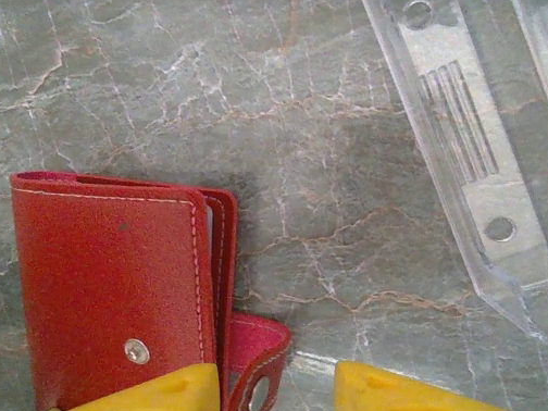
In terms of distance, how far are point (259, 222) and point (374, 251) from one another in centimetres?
3.6

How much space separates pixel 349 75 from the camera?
0.121 m

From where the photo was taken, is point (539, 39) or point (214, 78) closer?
point (539, 39)

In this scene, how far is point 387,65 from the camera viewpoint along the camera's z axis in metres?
0.118

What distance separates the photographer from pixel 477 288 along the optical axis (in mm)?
120

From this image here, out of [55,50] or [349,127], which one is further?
[55,50]

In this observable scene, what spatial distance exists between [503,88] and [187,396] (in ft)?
0.348

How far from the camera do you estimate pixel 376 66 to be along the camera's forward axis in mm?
119

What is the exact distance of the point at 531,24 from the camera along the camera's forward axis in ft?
0.354

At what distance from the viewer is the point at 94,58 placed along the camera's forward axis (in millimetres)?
141

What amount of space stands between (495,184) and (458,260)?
0.077 feet

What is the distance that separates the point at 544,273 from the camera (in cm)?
11.5

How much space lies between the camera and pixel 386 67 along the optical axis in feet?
0.388

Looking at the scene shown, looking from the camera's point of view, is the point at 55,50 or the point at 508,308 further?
the point at 55,50

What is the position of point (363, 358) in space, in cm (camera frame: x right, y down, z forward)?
(2.8, 4.8, 13.2)

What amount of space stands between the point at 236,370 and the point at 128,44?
0.367 feet

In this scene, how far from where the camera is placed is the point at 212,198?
12.8cm

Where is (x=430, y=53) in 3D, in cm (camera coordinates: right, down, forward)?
(4.2, -4.1, 11.5)

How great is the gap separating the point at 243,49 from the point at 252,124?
2.2 cm

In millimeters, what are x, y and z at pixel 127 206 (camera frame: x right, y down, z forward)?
(-42, 0, 121)

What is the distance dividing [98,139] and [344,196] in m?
0.085
